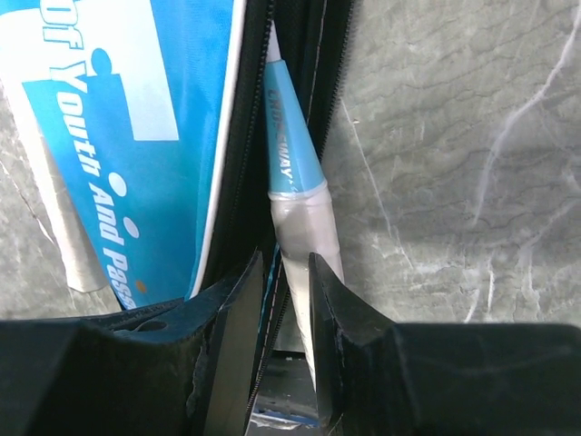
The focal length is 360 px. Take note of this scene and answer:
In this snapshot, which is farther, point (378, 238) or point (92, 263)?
point (92, 263)

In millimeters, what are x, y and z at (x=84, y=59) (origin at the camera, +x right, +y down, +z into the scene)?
(-89, -66, 149)

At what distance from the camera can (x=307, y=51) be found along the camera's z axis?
0.135m

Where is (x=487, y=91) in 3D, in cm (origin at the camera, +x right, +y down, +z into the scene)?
(6.5, -4.3, 12.1)

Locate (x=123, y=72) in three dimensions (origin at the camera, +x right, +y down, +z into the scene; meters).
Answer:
(-0.071, -0.058, 0.144)

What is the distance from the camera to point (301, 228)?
0.479 ft

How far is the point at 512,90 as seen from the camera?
11.8 centimetres

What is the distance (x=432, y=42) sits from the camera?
121 mm

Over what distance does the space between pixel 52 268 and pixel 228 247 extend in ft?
0.914

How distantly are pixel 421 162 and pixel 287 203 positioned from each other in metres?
0.056

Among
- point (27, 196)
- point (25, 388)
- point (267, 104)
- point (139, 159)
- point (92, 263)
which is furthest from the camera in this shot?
point (27, 196)

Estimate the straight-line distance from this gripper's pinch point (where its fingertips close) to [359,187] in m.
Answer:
0.046

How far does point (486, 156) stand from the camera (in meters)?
0.130

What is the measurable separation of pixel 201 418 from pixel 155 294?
0.467 feet

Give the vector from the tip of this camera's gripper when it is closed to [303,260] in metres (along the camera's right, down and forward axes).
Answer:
(0.008, 0.000, 0.005)

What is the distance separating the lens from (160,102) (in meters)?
0.142

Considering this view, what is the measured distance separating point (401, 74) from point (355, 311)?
0.295 ft

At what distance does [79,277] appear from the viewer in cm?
25.7

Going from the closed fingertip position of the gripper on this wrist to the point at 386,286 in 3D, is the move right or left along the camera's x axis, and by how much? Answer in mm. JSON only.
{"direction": "right", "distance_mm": 49}

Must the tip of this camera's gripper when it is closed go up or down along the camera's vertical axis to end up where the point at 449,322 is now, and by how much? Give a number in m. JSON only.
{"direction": "down", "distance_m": 0.032}

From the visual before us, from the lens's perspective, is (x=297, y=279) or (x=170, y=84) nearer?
(x=170, y=84)

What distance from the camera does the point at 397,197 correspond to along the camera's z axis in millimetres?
152

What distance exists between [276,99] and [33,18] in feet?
0.380

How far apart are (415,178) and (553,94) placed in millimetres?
53

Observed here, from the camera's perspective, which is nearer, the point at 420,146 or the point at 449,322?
the point at 420,146

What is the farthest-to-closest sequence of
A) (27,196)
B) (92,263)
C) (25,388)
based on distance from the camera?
(27,196)
(92,263)
(25,388)

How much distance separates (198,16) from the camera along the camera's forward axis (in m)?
0.118
